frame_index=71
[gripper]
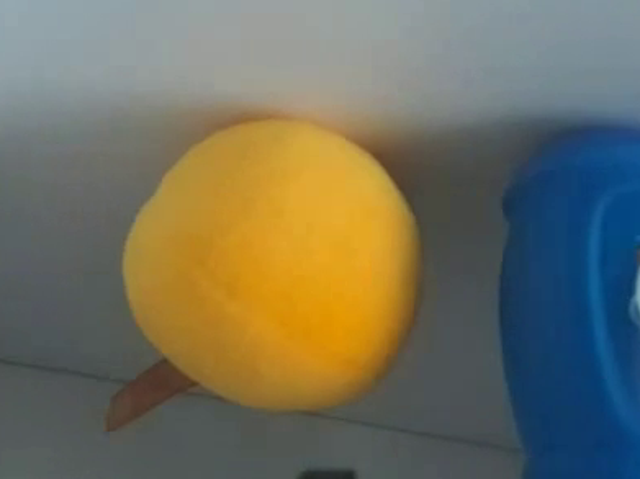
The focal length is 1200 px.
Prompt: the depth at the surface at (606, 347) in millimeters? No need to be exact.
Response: The camera is separated from the surface at (606, 347) by 238 mm.

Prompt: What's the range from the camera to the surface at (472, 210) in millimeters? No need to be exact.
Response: The surface at (472, 210) has a depth from the camera of 307 mm.

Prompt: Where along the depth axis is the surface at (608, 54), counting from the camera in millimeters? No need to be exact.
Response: The estimated depth of the surface at (608, 54) from the camera is 246 mm.

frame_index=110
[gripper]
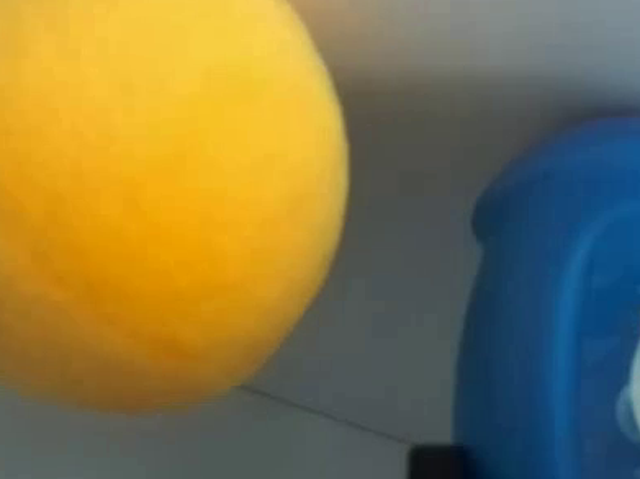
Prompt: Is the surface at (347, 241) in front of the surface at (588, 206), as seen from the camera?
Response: no

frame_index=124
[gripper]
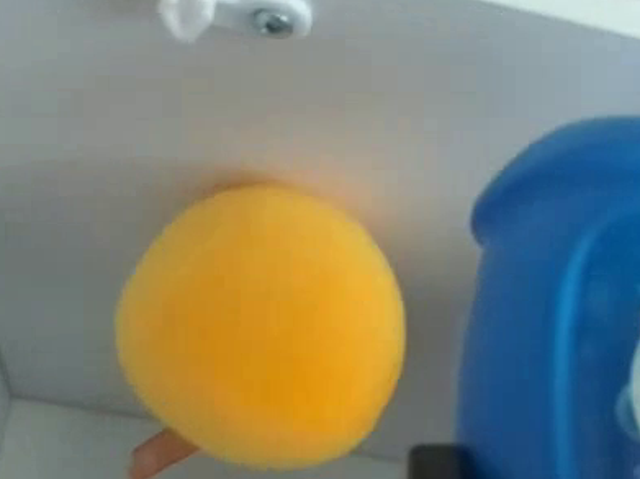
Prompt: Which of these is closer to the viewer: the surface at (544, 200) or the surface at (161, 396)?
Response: Of the surface at (544, 200) and the surface at (161, 396), the shallower in depth is the surface at (544, 200).

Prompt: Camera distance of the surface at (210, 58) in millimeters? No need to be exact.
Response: In camera coordinates, the surface at (210, 58) has a depth of 244 mm.

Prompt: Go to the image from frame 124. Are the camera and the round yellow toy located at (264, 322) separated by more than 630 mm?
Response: no

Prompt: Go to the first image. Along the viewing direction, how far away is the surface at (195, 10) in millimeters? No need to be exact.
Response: The photo places the surface at (195, 10) at a depth of 249 mm.

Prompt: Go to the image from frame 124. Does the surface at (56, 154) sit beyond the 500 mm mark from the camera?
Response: no

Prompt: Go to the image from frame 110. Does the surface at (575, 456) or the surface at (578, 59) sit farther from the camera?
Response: Ranking the surface at (575, 456) and the surface at (578, 59) by depth, the farther comes out as the surface at (578, 59).

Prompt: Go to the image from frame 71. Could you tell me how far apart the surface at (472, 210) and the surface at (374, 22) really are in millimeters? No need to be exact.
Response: The distance separating the surface at (472, 210) and the surface at (374, 22) is roughly 76 mm.

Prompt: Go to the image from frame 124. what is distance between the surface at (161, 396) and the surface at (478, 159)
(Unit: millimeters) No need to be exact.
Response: The distance of the surface at (161, 396) from the surface at (478, 159) is about 87 mm.

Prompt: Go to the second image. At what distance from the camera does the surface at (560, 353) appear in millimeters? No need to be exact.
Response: The estimated depth of the surface at (560, 353) from the camera is 143 mm.

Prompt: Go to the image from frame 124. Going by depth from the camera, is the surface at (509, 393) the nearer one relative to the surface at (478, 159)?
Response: yes

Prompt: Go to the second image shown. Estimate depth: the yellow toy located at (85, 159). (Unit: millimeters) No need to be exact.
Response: In camera coordinates, the yellow toy located at (85, 159) has a depth of 140 mm.

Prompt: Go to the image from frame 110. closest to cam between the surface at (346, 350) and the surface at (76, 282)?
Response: Between the surface at (346, 350) and the surface at (76, 282), the one closer to the camera is the surface at (76, 282).

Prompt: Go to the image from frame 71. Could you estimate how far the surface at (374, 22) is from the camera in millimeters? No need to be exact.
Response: Along the camera's viewing axis, the surface at (374, 22) is 246 mm out.

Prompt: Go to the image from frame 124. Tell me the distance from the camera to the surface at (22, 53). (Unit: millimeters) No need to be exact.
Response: In camera coordinates, the surface at (22, 53) has a depth of 255 mm.

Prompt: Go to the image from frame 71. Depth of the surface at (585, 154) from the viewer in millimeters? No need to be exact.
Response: Looking through the camera, the surface at (585, 154) is about 262 mm away.

